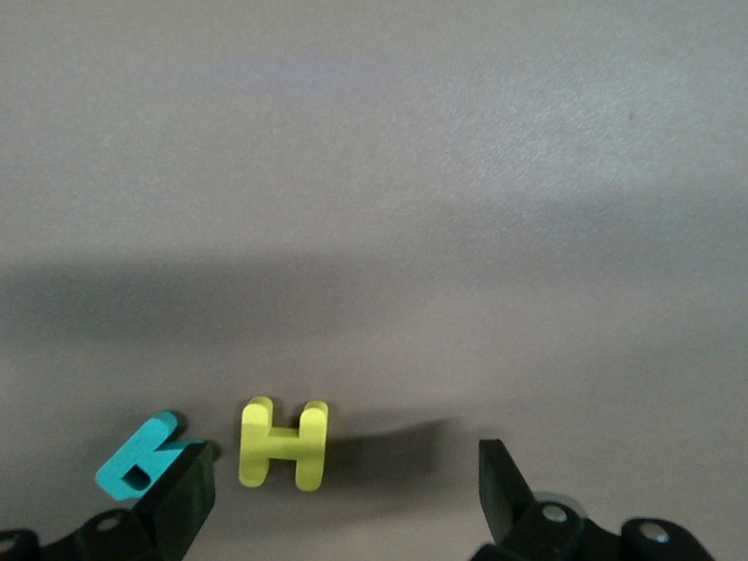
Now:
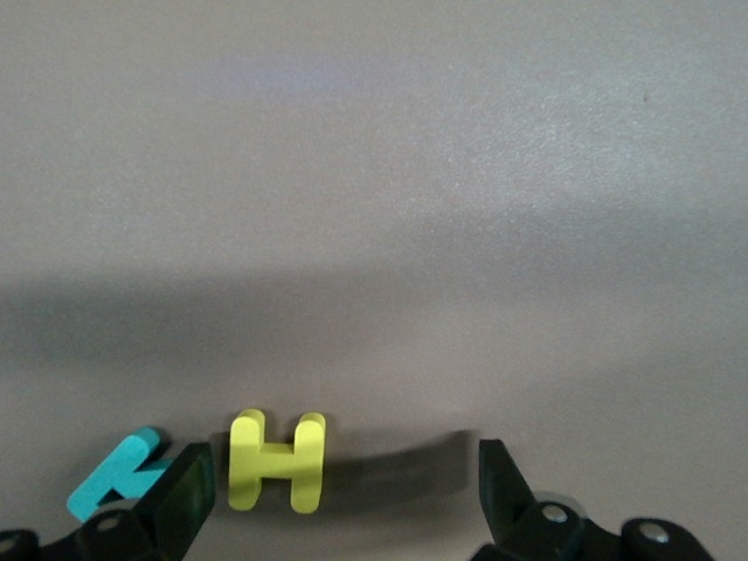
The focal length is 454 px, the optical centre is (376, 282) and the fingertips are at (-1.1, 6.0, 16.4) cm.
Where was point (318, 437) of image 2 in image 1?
[320, 424]
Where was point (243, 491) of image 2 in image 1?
[252, 470]
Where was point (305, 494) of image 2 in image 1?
[309, 474]
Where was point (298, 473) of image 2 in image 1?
[302, 456]
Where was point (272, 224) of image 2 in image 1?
[277, 212]
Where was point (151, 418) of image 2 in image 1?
[169, 402]
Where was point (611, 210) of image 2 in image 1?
[611, 204]
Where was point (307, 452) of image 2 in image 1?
[311, 437]
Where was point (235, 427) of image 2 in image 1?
[246, 412]
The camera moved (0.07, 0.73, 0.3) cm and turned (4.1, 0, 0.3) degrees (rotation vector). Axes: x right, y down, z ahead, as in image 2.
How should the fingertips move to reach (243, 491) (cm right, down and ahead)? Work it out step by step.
In image 1: (252, 470)
Lens distortion: small
Corrected for the turn = (252, 470) rotated by (-4.1, 0, -0.3) degrees = (249, 510)
Shift in y = 510 − 491 = 19 px
Pixels from centre = 510 − 282 = 228 px
Depth = (focal length × move down − pixels from centre × move ahead) ÷ shift = (454 × 0.73 − 228 × 0.3) ÷ 19 = (331.42 − 68.4) ÷ 19 = 263.02 ÷ 19 = 13.8 cm
Right of the camera = (x − centre x) × depth ÷ focal length = (243 − 376) × 13.8 ÷ 454 = -4.0 cm
Down from the camera = (y − centre y) × depth ÷ focal length = (491 − 282) × 13.8 ÷ 454 = 6.4 cm
Offset = (right, down, depth) − fingertips = (-4.0, 6.4, 13.8) − (-1.1, 6.0, 16.4) = (-2.9, 0.4, -2.6) cm
Is that point where the fingertips would close? maybe
